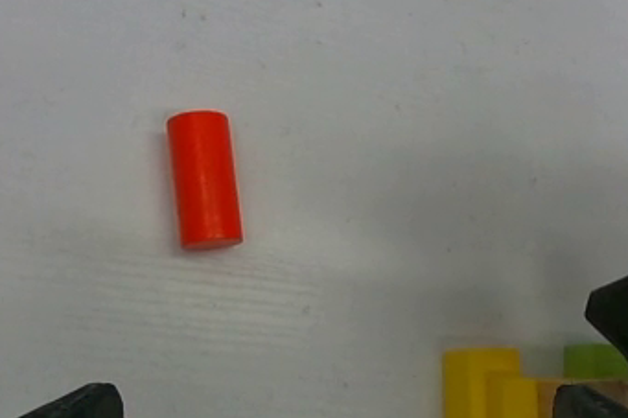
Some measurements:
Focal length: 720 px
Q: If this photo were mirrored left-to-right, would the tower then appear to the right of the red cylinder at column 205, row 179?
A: No.
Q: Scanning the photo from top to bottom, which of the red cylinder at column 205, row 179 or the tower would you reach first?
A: The red cylinder.
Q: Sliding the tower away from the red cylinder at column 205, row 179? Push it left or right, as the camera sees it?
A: Right.
